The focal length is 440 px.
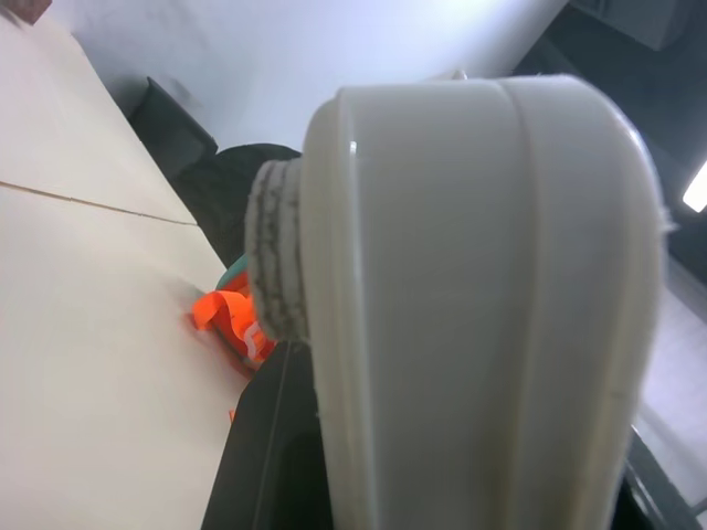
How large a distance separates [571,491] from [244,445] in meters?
0.044

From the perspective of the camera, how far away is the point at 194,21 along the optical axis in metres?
0.866

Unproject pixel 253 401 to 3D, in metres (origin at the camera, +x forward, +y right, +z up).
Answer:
(0.064, -0.015, -0.020)

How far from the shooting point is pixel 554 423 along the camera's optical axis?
53 millimetres

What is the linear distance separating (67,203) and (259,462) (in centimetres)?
35.4

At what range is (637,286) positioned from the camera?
0.161 feet

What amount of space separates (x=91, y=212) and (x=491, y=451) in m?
0.385

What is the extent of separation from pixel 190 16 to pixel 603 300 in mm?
1015

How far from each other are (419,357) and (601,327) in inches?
0.84

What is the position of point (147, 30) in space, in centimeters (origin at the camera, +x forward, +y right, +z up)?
(83.1, -39.7, 45.8)

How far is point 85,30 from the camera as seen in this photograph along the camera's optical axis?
783 millimetres

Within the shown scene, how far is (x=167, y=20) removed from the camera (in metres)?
0.839

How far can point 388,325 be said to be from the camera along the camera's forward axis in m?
0.050

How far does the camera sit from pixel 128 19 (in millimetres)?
806

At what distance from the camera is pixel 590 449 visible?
54 millimetres

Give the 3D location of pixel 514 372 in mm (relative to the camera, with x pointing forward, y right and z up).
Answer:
(52, 19, -13)

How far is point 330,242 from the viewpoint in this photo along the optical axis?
0.050 metres

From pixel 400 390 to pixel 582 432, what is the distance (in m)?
0.024
